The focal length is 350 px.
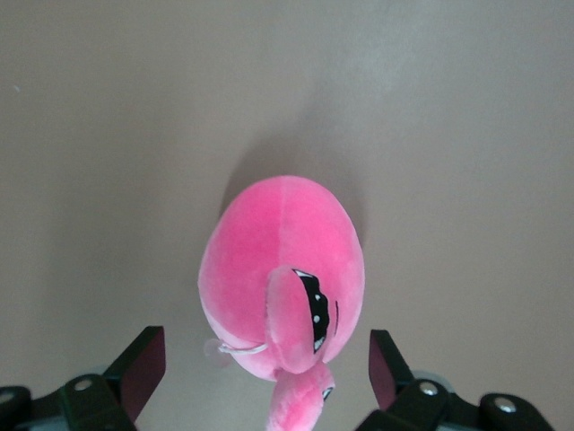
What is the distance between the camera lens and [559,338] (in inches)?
14.74

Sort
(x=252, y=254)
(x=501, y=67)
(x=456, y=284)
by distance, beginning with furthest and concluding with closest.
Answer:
(x=456, y=284) > (x=501, y=67) > (x=252, y=254)

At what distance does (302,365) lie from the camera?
0.20 m

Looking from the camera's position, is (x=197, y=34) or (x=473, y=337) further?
(x=473, y=337)

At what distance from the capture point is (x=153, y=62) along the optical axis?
331mm

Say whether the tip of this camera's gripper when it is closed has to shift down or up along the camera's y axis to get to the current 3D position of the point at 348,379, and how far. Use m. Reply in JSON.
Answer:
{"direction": "down", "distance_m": 0.123}

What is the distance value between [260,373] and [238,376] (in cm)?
17.1

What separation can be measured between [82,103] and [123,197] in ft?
0.33

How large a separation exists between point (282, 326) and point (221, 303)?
83 mm

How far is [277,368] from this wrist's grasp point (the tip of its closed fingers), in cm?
8.8

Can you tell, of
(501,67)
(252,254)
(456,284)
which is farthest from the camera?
(456,284)

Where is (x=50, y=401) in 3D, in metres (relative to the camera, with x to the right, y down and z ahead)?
(-0.072, 0.055, 0.104)

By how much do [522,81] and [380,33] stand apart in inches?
5.43

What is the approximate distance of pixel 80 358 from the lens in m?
0.42

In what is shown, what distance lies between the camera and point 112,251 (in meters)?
0.38

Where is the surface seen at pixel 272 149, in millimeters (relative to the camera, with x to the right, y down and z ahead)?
(-17, -69, 344)

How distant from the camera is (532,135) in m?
0.33

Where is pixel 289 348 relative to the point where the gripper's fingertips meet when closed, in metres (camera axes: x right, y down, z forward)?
(0.010, 0.010, 0.030)

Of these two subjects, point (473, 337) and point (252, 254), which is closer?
point (252, 254)

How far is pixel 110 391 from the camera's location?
0.334 ft

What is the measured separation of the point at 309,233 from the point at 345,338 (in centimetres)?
9.0

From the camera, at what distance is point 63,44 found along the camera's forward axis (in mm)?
332

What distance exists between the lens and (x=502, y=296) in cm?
36.6

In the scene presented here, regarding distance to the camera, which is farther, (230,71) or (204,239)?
(204,239)

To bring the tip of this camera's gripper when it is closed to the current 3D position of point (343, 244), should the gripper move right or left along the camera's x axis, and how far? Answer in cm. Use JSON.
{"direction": "right", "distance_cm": 4.9}

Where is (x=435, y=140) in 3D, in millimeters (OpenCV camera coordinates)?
(140, -76, 334)

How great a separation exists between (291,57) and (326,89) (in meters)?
0.04
